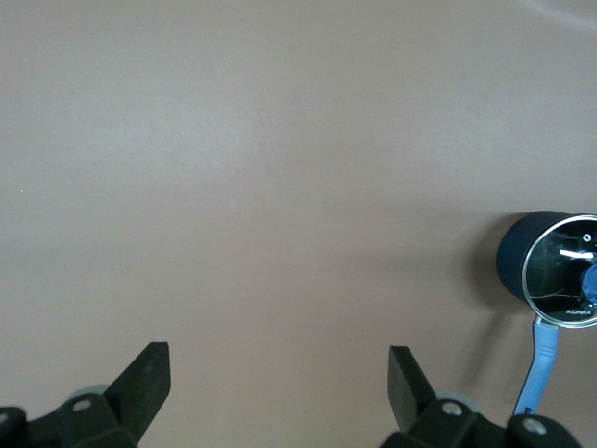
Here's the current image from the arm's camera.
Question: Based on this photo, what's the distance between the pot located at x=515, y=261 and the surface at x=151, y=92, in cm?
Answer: Around 62.5 cm.

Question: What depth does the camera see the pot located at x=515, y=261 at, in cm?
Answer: Around 55.9 cm.

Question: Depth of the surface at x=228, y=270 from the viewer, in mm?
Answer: Around 633 mm.

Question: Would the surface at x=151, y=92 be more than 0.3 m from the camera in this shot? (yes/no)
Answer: Yes.

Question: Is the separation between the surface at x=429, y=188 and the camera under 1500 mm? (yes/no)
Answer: Yes.

